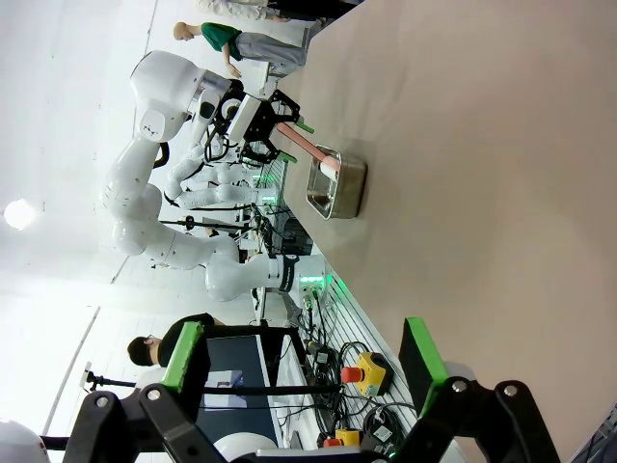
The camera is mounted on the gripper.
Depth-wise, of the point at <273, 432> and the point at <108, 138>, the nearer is the point at <273, 432>.
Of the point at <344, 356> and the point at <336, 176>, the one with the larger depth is the point at <344, 356>.
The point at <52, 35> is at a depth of 275 cm.
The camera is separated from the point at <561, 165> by 24 cm.
